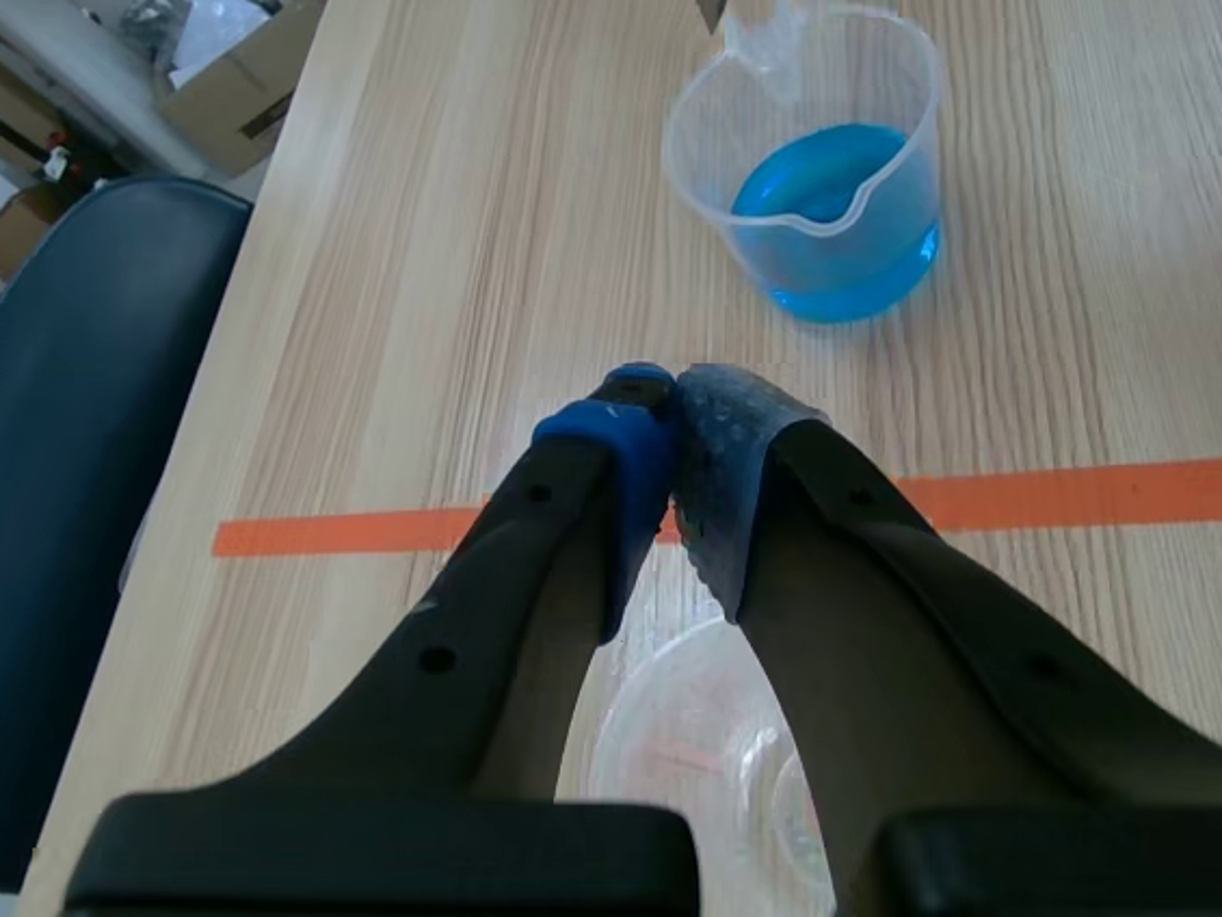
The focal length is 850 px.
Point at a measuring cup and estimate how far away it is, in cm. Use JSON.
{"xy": [799, 143], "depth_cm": 34.4}
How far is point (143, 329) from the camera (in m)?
0.56
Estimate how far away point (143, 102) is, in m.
2.10
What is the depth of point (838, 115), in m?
0.33
